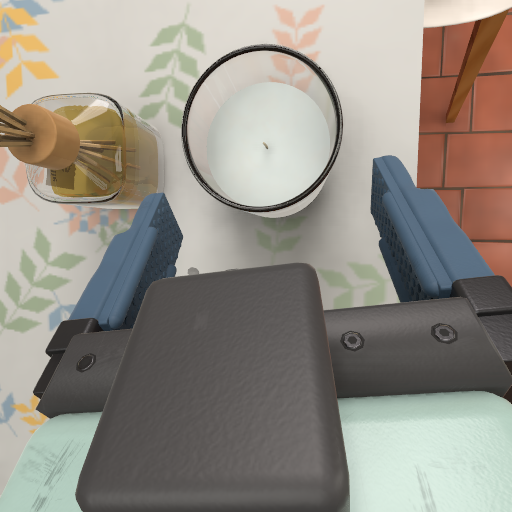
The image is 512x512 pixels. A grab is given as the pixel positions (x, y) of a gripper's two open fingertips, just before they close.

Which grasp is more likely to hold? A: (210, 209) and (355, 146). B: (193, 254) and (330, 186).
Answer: A

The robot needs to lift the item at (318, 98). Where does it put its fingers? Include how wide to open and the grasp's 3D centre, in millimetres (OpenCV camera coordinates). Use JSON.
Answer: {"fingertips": [[211, 185], [334, 125]], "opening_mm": 90, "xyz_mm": [10, -66, 217]}

